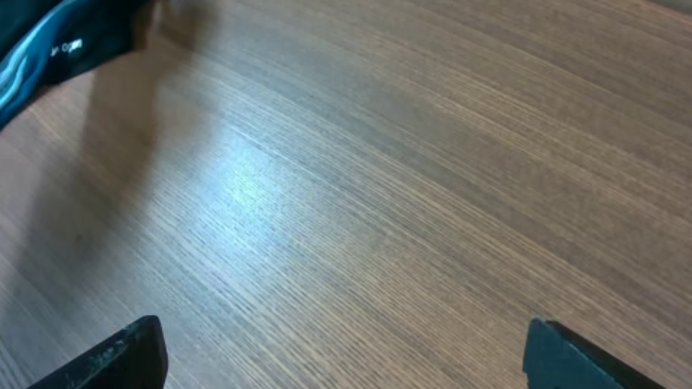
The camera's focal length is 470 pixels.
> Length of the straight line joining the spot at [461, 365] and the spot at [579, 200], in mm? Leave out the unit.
133
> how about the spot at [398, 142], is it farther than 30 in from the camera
No
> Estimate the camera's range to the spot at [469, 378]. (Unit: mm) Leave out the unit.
277
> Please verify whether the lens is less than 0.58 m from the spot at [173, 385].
Yes
